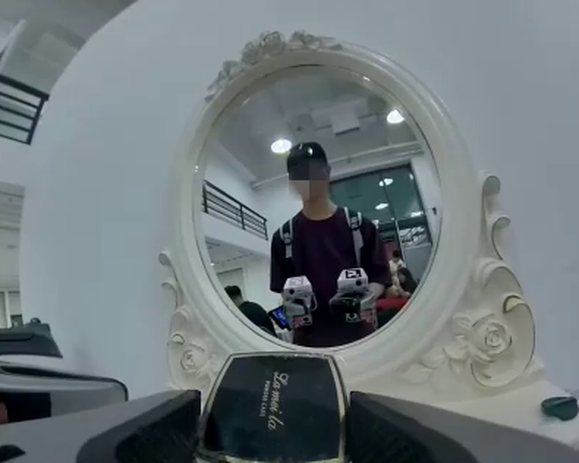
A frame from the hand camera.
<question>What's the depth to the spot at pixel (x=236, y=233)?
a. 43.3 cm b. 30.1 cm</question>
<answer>a</answer>
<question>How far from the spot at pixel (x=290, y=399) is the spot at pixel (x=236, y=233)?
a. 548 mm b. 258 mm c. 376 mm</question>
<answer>c</answer>
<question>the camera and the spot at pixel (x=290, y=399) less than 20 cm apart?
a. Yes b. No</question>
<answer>a</answer>
